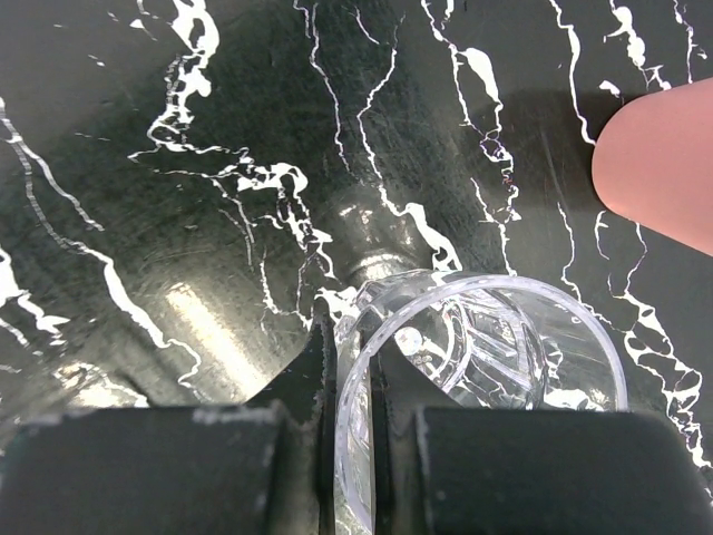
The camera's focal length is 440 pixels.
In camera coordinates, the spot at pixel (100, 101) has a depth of 7.1 inches.
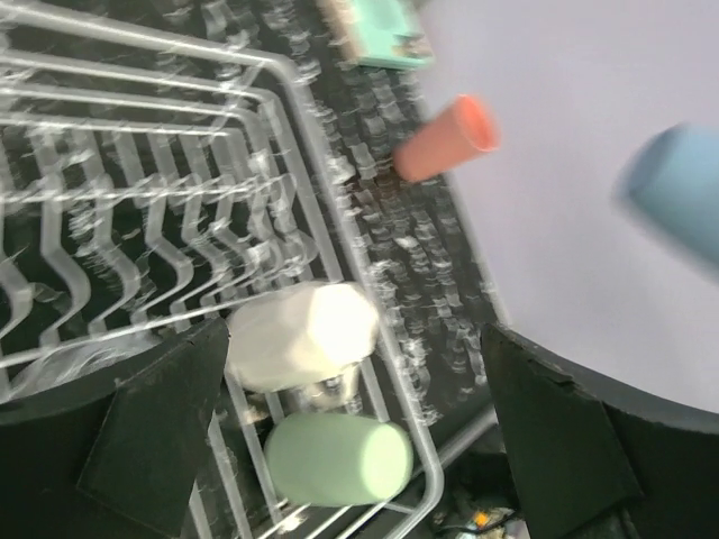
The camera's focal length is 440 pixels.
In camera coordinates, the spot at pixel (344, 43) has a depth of 26.1 inches.
